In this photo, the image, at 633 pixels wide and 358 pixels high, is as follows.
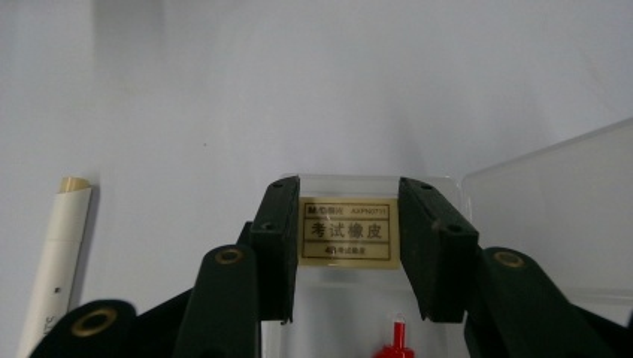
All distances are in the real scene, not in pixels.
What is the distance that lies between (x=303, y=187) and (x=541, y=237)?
0.347 ft

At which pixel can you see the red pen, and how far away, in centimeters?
(396, 342), 12.1 centimeters

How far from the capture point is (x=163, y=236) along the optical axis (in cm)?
14.7

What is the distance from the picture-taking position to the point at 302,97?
0.165m

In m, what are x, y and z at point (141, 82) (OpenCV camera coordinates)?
(-0.093, -0.051, 0.172)

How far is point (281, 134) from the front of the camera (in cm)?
15.9

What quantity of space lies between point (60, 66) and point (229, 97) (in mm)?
98

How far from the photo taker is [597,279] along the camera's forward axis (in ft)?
0.437

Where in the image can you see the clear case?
(553,217)

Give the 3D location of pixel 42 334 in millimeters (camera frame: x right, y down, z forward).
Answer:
(-108, 62, 127)

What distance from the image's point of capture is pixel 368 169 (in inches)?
5.99

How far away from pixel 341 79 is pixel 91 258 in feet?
0.476

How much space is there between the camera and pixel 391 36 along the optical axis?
17.5 cm

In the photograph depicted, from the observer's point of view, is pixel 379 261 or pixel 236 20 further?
pixel 236 20

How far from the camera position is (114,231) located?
0.486ft

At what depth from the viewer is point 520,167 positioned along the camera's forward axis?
0.149 m

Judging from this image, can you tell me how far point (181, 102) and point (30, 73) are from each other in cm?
8.9

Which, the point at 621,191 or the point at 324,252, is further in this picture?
the point at 621,191
